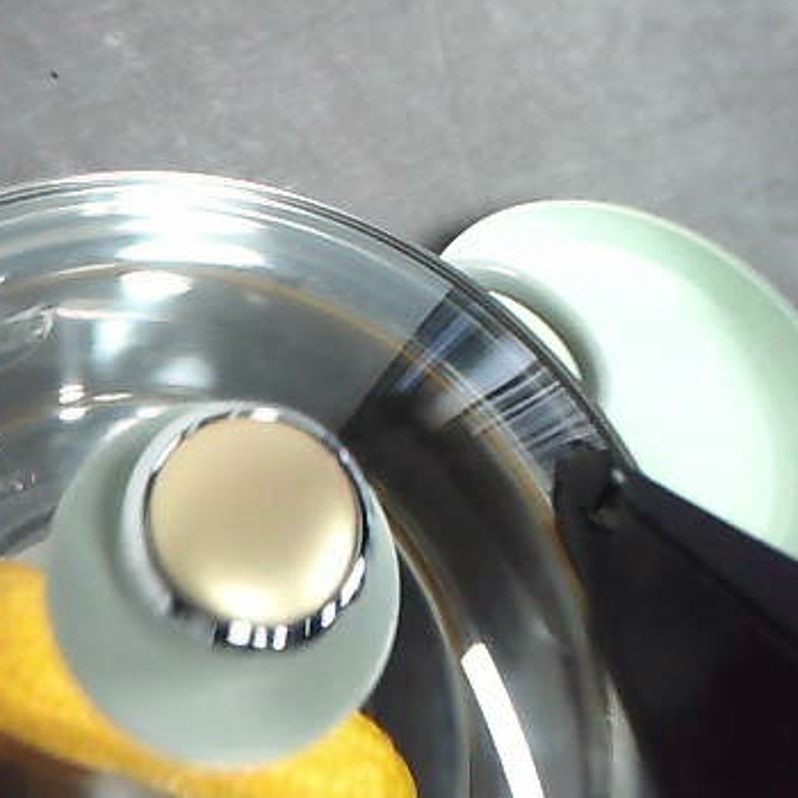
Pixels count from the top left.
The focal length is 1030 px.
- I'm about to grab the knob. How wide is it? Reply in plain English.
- About 38 millimetres across.
